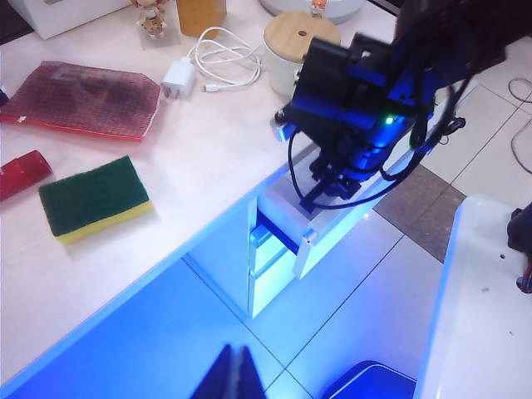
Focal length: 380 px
The forward distance from the fingertips along the tool axis to the sponge is 0.29 m.
Relative to the end effector, the sponge falls on the left.
